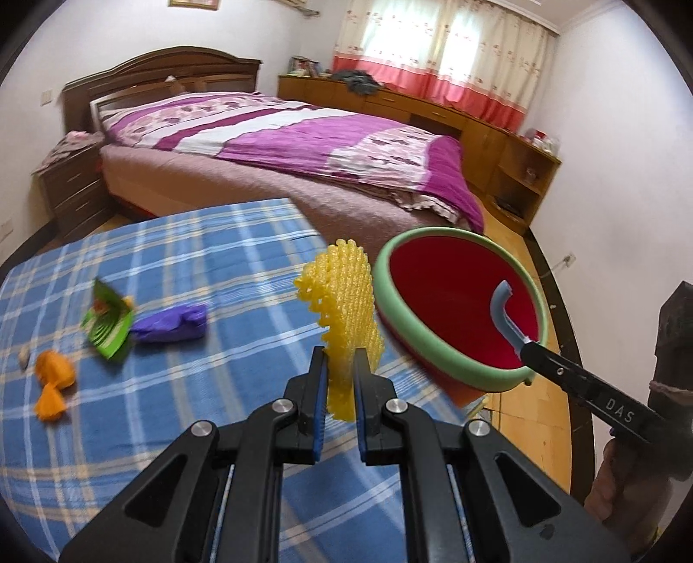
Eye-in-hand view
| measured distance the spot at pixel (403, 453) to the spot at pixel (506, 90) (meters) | 3.518 |
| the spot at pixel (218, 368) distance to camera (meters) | 0.194 |
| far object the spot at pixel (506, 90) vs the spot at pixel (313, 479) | spot at pixel (506, 90) |
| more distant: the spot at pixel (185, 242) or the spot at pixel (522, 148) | spot at pixel (522, 148) |
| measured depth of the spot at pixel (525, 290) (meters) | 0.322 |
